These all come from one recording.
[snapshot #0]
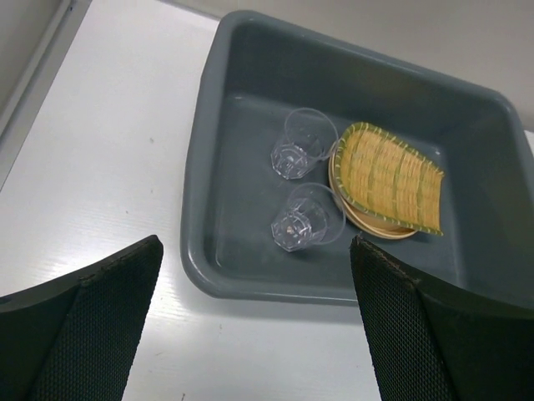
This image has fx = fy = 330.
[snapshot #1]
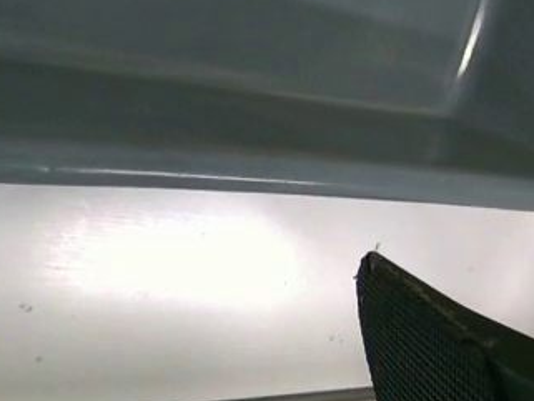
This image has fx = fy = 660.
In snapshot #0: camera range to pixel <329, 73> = 50 centimeters
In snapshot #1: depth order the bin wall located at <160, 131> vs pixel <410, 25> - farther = pixel <410, 25>
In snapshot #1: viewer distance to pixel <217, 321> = 49 centimeters
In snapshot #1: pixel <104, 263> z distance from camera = 42 centimeters
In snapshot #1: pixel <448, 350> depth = 10 centimeters
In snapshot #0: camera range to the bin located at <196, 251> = 30 centimeters
